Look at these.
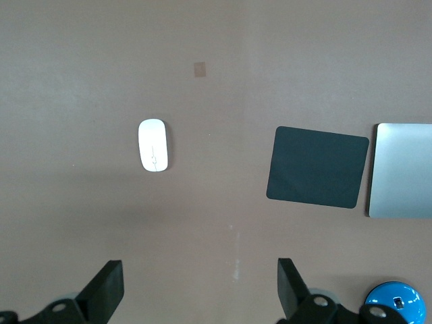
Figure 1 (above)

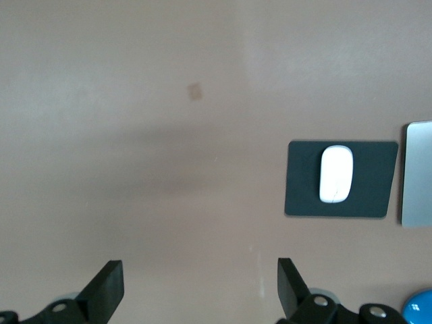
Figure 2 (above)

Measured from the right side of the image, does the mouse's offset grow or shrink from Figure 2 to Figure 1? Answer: grow
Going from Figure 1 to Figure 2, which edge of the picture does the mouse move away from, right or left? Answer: left
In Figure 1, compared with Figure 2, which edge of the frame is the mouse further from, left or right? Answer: right
